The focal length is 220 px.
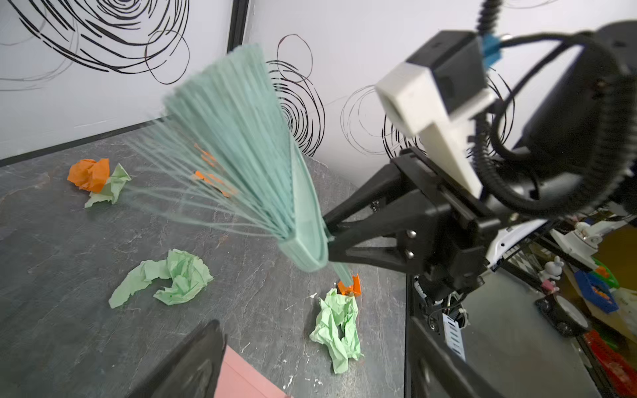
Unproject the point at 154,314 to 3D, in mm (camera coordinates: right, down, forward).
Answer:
(-213, 138, 293)

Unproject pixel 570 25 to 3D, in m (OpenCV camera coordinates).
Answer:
(0.515, -0.336, 0.451)

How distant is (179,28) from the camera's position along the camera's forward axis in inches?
20.95

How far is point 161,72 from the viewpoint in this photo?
54.2 cm

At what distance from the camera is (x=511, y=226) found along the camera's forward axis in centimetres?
16.6

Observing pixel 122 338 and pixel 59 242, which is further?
pixel 59 242

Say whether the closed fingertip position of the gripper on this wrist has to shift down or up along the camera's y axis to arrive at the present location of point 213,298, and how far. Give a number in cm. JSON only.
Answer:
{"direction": "down", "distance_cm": 8.3}

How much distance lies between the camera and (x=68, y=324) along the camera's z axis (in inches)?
10.03

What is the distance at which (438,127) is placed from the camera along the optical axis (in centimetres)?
12.4

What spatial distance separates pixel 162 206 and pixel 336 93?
0.54 m

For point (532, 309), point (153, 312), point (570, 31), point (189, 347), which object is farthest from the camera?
point (532, 309)

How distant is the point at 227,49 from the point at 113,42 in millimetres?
326

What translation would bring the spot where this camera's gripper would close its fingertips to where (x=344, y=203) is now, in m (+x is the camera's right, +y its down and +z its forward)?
(0.025, -0.050, 0.092)

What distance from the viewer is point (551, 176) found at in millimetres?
153

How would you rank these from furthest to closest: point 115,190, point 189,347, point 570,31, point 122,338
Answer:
point 570,31, point 115,190, point 122,338, point 189,347

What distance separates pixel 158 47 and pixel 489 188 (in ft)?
2.23

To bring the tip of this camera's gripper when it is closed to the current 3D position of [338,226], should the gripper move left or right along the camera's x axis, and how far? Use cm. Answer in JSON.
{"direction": "right", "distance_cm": 2.0}

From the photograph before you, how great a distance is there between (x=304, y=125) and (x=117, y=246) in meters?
0.58

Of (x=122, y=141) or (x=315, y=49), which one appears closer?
(x=122, y=141)

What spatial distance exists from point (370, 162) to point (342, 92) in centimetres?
22.1

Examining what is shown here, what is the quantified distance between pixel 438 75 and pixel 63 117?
2.041 ft

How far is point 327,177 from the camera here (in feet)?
2.26

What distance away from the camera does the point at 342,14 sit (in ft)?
1.89

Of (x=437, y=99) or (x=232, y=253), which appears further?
(x=232, y=253)

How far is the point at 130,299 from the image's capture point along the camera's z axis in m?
0.29

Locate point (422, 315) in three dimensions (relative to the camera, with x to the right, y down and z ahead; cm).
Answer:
(21.7, 21.6, 45.3)

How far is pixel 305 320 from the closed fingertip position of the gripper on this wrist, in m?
0.30
